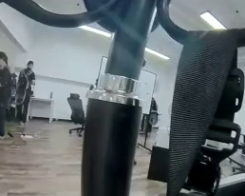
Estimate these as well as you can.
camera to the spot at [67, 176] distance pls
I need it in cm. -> Close to 172.2 centimetres.
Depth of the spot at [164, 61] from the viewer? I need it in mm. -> Somewhere near 5601 millimetres.
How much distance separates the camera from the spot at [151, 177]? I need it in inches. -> Approximately 69.1 inches.
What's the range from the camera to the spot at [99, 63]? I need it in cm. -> Its depth is about 554.5 centimetres.
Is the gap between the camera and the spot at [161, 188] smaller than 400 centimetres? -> Yep
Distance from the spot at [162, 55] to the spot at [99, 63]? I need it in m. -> About 2.321 metres, straight-line.
